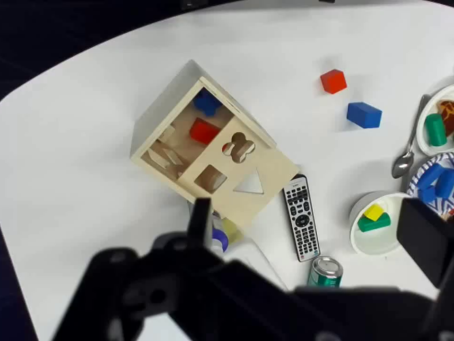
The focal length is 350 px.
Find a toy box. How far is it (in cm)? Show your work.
Location: (213, 152)
Opposite edges: (178, 192), (246, 112)
Size in pixels = √((246 − 178)² + (192 − 112)²) = 105 px
Real size ≈ 14.1 cm
Distance = focal length × real size / size in pixels = 350 × 14.1 / 105 = 47.0 cm
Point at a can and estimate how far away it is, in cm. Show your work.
Location: (326, 272)
Opposite edges: (309, 269), (342, 273)
Size in pixels = √((342 − 309)² + (273 − 269)²) = 33 px
Real size ≈ 6.8 cm
Distance = focal length × real size / size in pixels = 350 × 6.8 / 33 = 72.1 cm
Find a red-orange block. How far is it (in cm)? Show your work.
Location: (334, 82)
Opposite edges: (322, 86), (344, 77)
Size in pixels = √((344 − 322)² + (86 − 77)²) = 24 px
Real size ≈ 3.8 cm
Distance = focal length × real size / size in pixels = 350 × 3.8 / 24 = 55.4 cm
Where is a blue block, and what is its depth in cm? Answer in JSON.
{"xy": [364, 115], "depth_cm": 57.9}
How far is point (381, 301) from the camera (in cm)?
9.1
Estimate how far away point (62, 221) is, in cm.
60.3
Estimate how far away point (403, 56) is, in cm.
61.0
